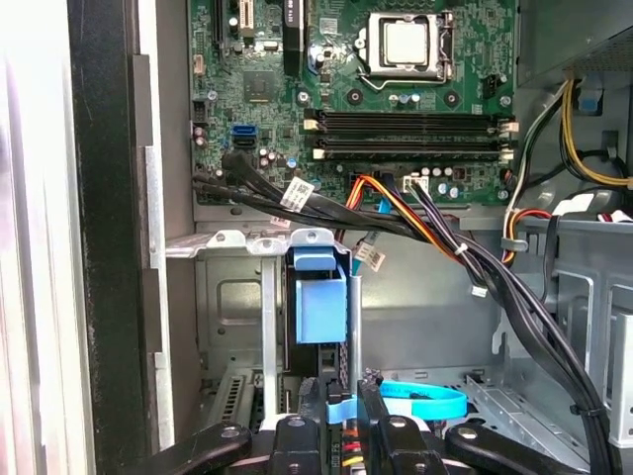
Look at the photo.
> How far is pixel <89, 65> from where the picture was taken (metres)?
0.131 metres
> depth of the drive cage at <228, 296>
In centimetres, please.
31.3 centimetres
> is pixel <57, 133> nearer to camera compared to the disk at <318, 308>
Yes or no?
no
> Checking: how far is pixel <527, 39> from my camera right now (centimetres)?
30.1 centimetres
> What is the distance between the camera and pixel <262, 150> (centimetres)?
28.2 centimetres
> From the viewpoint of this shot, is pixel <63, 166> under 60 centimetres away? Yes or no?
yes
